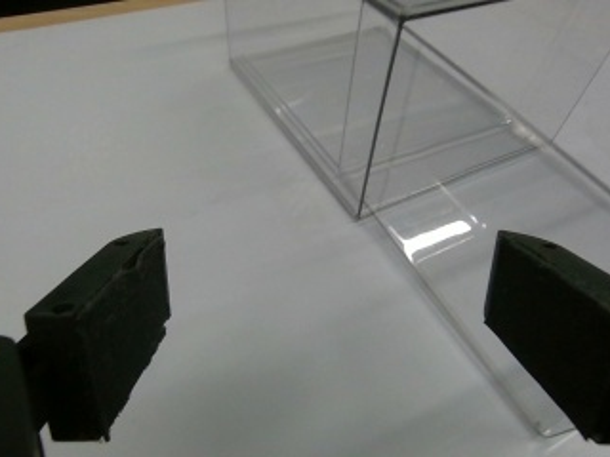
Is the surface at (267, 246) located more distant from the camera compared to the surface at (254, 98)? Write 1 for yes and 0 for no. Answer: 0
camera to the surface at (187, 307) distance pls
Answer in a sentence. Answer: The depth at the surface at (187, 307) is 19.4 centimetres.
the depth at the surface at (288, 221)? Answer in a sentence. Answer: The depth of the surface at (288, 221) is 23.1 centimetres.
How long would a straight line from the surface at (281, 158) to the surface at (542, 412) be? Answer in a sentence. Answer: Measured point to point, the surface at (281, 158) and the surface at (542, 412) are 18.8 centimetres apart.
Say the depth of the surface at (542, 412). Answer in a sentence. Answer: The camera sees the surface at (542, 412) at a depth of 17.4 centimetres.
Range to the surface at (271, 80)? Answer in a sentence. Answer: From where the picture was taken, the surface at (271, 80) is about 26.6 centimetres away.
